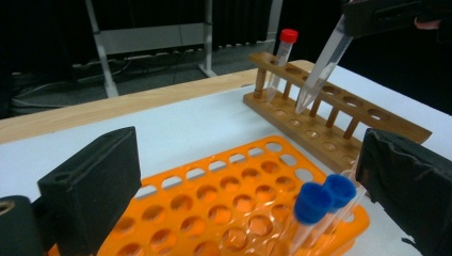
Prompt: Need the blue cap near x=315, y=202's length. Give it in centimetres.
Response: Probably 2.1 centimetres.

